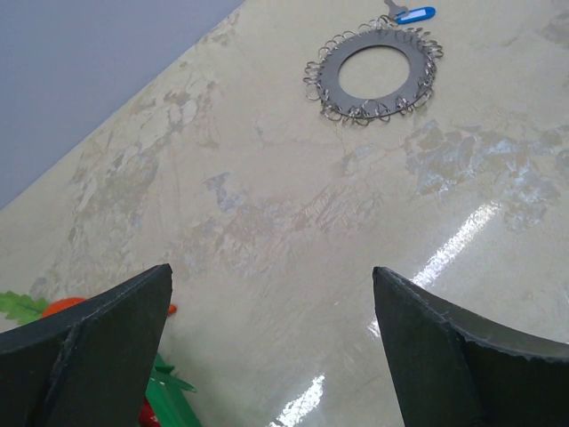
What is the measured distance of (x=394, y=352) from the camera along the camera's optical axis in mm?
120

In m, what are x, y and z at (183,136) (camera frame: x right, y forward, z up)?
(-0.144, 0.466, 0.107)

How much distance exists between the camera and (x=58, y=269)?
0.426 meters

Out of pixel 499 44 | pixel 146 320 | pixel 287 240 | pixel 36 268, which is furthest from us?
pixel 36 268

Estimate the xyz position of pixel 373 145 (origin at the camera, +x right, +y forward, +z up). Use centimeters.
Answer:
(9.1, 37.6, 7.7)

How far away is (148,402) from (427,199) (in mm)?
301

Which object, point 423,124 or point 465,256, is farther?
point 423,124

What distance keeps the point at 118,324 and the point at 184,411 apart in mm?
223

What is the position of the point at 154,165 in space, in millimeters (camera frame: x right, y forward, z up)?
(-180, 458, 68)

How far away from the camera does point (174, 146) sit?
0.462 metres

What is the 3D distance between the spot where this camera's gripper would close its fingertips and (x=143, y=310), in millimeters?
52

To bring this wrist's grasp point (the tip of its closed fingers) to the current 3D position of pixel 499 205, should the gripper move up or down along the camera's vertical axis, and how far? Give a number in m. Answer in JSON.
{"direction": "up", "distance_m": 0.035}

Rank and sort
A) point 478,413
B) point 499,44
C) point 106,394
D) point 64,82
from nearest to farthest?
point 478,413, point 106,394, point 499,44, point 64,82

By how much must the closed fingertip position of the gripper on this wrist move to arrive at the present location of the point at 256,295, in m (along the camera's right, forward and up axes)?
(-0.025, 0.191, -0.053)

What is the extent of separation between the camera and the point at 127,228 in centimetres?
42.3

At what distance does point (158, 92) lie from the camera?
0.522m

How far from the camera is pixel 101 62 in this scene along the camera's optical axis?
48.6cm

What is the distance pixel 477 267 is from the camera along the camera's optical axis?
295 mm

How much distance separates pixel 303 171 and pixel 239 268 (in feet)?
0.416

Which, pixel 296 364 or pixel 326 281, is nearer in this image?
pixel 296 364

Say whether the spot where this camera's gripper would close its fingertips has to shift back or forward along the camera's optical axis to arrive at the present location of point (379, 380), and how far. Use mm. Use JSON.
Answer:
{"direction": "forward", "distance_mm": 131}

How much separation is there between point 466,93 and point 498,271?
7.77 inches

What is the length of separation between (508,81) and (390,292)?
35.3 cm

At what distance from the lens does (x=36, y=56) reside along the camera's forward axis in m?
0.435

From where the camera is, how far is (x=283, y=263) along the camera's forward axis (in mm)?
346

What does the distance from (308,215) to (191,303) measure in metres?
0.150

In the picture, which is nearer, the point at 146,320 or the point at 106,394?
the point at 106,394
